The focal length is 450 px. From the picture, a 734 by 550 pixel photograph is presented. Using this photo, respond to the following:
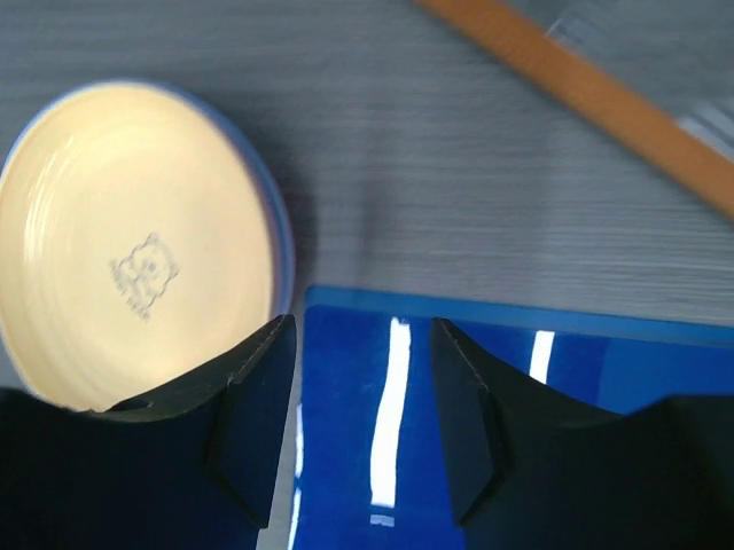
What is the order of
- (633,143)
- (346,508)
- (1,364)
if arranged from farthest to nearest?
(1,364)
(346,508)
(633,143)

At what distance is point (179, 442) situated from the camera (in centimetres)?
6.1

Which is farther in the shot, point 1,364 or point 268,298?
point 1,364

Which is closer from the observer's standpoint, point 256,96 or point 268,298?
point 268,298

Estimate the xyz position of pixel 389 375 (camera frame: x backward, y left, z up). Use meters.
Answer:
(-0.282, -0.013, -0.063)

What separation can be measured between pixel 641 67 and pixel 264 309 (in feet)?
0.795

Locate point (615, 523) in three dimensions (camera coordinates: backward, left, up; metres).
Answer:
(-0.045, -0.025, -0.025)

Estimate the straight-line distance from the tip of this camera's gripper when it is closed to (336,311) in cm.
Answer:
13.6

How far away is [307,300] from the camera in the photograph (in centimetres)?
28.6

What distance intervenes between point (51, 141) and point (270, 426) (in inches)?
9.73

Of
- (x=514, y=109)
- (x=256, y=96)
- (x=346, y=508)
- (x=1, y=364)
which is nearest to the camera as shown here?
(x=514, y=109)

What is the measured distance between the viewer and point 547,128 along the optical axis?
253mm

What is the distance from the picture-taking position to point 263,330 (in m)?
0.129

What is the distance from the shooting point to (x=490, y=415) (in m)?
0.077

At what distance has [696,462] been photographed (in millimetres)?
34

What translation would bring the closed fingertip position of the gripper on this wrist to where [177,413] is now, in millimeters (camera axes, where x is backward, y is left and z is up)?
(81, 26, -3)

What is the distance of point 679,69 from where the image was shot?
0.779 ft

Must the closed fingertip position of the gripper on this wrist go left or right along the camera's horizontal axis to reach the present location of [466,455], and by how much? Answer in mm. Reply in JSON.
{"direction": "right", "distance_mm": 24}

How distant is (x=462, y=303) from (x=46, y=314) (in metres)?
0.262

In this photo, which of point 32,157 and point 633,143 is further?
point 32,157

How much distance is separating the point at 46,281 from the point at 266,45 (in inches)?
8.00

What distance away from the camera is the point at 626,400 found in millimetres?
263

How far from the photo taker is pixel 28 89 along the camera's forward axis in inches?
11.67

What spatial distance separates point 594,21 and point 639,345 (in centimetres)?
18.3

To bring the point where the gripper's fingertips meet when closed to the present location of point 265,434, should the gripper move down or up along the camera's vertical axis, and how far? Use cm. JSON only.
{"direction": "down", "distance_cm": 2.1}

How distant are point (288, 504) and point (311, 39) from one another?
0.301 metres

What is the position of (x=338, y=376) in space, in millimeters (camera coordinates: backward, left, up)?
(-288, 19, -65)
